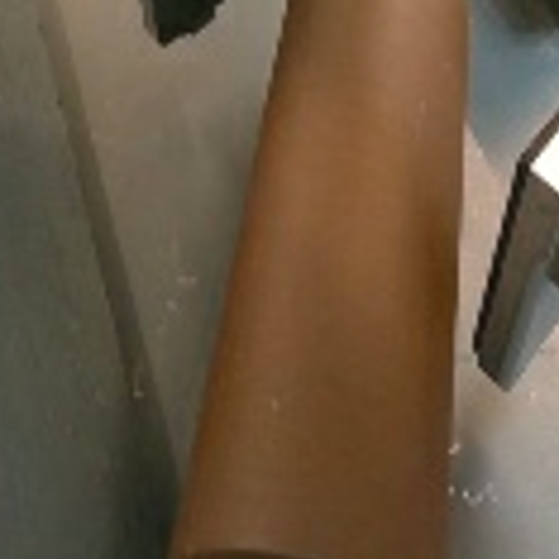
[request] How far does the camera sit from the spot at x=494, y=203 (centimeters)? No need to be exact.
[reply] The depth is 17 cm.
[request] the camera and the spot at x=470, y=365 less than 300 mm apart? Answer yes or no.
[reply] yes
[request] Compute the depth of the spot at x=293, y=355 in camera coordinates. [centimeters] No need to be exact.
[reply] Roughly 11 cm from the viewpoint.
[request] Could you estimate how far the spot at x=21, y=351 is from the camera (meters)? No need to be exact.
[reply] About 0.12 m from the camera.
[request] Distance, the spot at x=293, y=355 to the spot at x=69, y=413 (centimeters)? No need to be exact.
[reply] About 4 cm apart.
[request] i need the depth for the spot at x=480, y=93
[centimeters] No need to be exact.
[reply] About 19 cm.
